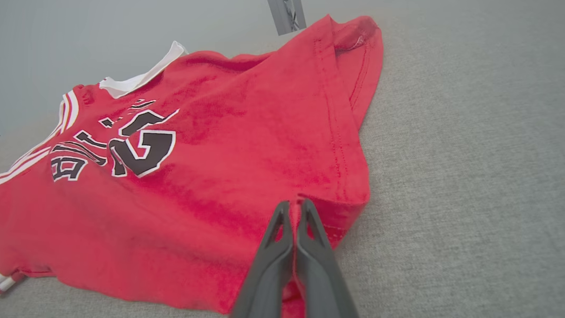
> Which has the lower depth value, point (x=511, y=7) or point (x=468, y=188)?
The closer one is point (x=468, y=188).
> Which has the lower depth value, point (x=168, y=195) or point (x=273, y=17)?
The closer one is point (x=168, y=195).
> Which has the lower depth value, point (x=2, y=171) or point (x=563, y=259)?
The closer one is point (x=563, y=259).
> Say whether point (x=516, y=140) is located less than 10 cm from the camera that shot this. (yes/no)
no
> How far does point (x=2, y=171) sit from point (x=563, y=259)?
It's about 55.2 cm.
